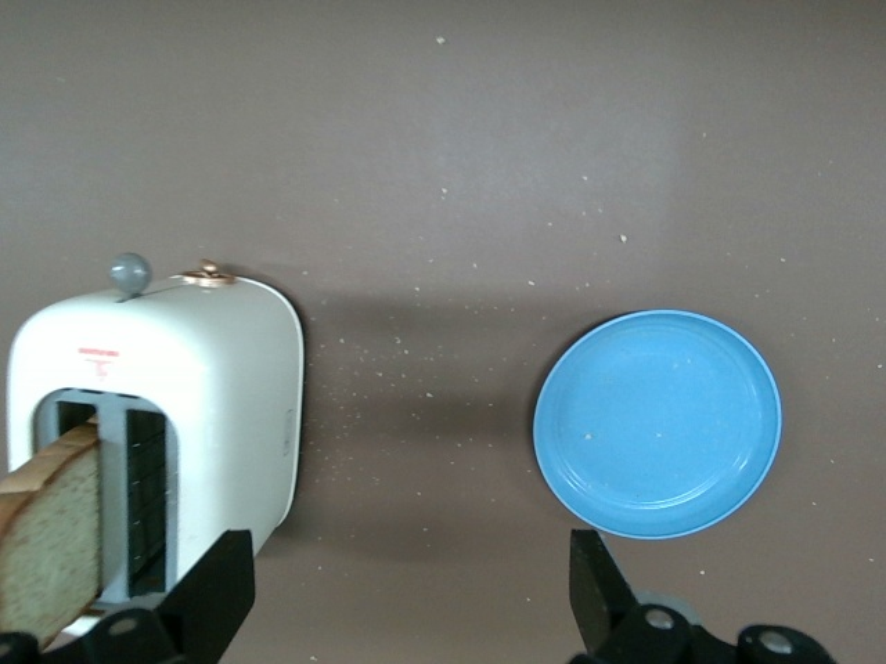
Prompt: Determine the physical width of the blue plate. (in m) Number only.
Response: 0.197

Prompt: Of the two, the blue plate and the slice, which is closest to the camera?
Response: slice

